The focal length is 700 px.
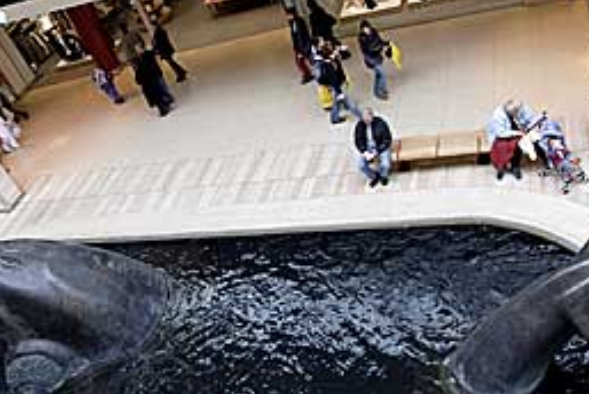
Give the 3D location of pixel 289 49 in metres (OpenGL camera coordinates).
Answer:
(-0.10, 3.03, -14.14)

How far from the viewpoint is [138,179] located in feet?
39.0

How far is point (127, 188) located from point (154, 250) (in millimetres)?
1940

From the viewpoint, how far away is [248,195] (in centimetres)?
1038

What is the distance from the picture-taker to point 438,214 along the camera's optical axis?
28.2ft

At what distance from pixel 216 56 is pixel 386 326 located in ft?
29.7

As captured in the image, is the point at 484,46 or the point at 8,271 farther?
the point at 484,46

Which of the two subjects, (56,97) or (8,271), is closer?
(8,271)

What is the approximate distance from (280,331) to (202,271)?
187cm

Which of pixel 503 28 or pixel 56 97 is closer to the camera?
pixel 503 28

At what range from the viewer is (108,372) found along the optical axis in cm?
824

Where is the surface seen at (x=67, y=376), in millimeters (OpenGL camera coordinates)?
(-2659, -2097, -8160)

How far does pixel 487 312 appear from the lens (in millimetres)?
7309

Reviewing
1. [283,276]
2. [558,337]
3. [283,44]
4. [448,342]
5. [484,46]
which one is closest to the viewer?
[558,337]

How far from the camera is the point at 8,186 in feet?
41.7

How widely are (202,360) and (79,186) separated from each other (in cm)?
559

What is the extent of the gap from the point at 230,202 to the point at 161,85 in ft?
13.2

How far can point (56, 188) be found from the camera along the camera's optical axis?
497 inches

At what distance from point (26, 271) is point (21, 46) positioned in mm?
11032

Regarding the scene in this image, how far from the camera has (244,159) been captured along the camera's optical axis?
1126 cm

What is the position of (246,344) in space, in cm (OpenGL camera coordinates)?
(-56, -169, -804)

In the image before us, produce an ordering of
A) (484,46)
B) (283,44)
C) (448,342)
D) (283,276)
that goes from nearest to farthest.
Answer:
1. (448,342)
2. (283,276)
3. (484,46)
4. (283,44)

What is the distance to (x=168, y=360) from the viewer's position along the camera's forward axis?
26.7ft
